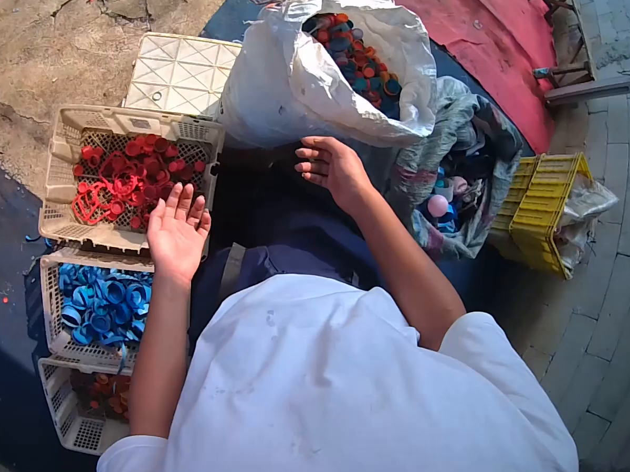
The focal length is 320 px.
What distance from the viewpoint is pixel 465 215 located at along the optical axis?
0.996 metres

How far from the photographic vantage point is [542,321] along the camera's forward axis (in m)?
1.526

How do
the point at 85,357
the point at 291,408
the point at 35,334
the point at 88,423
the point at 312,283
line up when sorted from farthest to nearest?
the point at 35,334 → the point at 88,423 → the point at 85,357 → the point at 312,283 → the point at 291,408

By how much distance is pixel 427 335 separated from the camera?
0.399 m

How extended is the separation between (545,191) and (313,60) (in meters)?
1.565

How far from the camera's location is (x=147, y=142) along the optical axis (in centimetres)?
79.9

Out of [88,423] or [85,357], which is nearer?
[85,357]

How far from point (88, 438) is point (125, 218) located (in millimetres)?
775

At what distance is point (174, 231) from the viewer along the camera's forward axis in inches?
19.01

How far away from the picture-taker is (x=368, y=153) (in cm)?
91.4

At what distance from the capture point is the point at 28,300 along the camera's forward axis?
1092mm

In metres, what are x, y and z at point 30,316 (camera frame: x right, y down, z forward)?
(-1.405, 0.432, 1.107)

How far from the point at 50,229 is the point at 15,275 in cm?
86.9

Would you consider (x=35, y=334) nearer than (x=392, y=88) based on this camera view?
No

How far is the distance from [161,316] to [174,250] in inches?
4.29

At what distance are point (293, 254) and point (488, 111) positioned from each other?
29.52 inches

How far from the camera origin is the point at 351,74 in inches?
27.76

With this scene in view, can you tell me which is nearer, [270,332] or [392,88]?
[270,332]

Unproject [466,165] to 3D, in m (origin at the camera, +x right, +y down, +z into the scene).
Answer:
(0.501, -0.224, 0.954)

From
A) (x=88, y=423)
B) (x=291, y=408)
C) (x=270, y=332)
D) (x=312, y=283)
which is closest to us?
(x=291, y=408)

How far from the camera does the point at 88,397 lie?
0.782 meters

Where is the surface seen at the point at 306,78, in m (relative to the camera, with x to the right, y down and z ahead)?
(-0.009, -0.268, 0.503)

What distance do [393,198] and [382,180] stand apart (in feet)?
0.214
